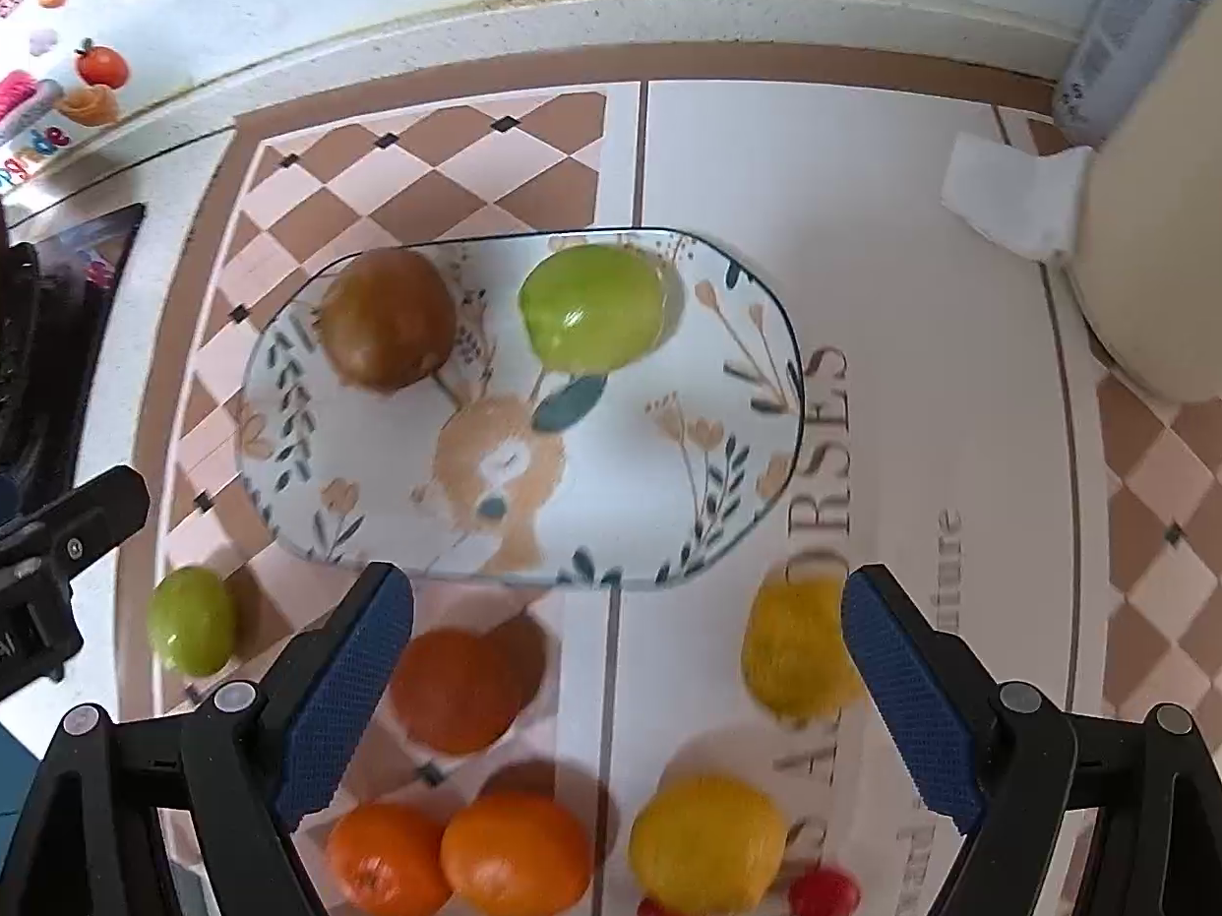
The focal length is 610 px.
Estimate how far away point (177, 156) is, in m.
0.394
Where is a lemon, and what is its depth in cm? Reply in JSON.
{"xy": [801, 672], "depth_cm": 19.1}
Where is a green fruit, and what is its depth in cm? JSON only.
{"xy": [592, 303], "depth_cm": 23.6}
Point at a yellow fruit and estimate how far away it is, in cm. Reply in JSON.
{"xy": [707, 845], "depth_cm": 17.4}
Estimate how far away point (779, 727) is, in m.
0.233
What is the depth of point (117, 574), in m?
0.294
